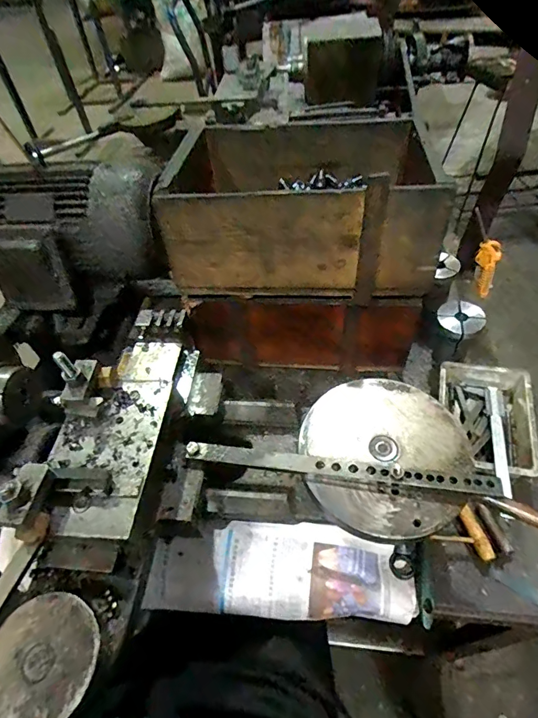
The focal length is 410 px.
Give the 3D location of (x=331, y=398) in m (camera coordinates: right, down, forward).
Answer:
(0.077, 0.049, 0.516)

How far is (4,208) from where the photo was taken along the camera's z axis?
0.654 m

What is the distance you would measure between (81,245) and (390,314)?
1.592 feet

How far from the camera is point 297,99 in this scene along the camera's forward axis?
119.8cm

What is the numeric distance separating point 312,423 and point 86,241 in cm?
46.3

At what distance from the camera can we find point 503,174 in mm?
686

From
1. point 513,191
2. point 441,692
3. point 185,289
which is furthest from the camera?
point 513,191

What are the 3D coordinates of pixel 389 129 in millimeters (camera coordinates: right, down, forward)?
(183, -348, 627)

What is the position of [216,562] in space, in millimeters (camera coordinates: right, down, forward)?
(-65, 254, 518)

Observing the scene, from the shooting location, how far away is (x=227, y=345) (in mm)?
710

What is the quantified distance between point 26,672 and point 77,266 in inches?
20.73

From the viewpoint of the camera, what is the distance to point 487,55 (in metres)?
1.809

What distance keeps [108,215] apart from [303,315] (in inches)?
13.93

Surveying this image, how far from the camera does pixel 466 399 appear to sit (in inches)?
25.36

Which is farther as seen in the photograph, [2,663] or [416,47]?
[416,47]

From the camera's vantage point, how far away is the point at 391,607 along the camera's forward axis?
0.478 metres

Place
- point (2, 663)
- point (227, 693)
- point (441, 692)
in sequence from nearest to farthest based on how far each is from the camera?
point (2, 663) < point (227, 693) < point (441, 692)

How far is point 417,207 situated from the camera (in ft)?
1.558

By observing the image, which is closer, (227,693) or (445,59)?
(227,693)

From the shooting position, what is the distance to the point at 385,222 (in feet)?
1.604

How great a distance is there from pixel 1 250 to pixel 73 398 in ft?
1.008

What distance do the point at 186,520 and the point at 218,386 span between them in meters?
0.171
